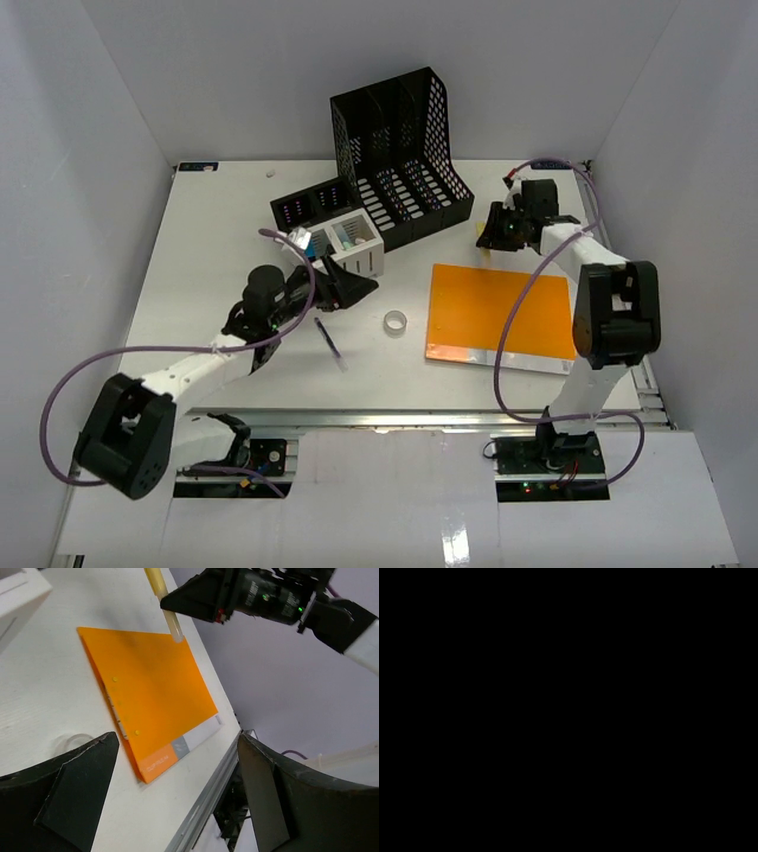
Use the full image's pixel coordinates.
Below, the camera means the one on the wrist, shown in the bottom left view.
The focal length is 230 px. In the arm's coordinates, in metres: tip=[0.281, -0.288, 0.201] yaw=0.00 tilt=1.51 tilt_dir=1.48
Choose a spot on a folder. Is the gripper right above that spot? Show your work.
Folder: at (148, 695)
Spot straight below the gripper: (42, 784)
Error right in the image: about 0.114 m
Error up in the image: about 0.177 m
Image right, in the arm's axes = (cos(yaw), sin(yaw)) = (cos(0.00), sin(0.00)) = (1.000, 0.000)
Image up, in the arm's axes = (-sin(yaw), cos(yaw)) = (0.000, 1.000)
Move = error right * image right + error up * image up = 0.114 * (1.000, 0.000) + 0.177 * (0.000, 1.000) = (0.114, 0.177) m
Target = tip + move = (0.281, -0.288) + (0.114, 0.177) = (0.395, -0.111) m
Distance to move = sqrt(0.114^2 + 0.177^2) = 0.211 m
Lined up (within 0.02 m)? 0.211 >= 0.02, so no
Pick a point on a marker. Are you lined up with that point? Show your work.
Marker: at (172, 624)
Spot straight below the gripper: (42, 784)
Error right in the image: about 0.056 m
Error up in the image: about 0.224 m
Image right, in the arm's axes = (cos(yaw), sin(yaw)) = (cos(0.00), sin(0.00)) = (1.000, 0.000)
Image up, in the arm's axes = (-sin(yaw), cos(yaw)) = (0.000, 1.000)
Move = error right * image right + error up * image up = 0.056 * (1.000, 0.000) + 0.224 * (0.000, 1.000) = (0.056, 0.224) m
Target = tip + move = (0.281, -0.288) + (0.056, 0.224) = (0.337, -0.064) m
Distance to move = sqrt(0.056^2 + 0.224^2) = 0.231 m
Lined up (within 0.02 m)? 0.231 >= 0.02, so no
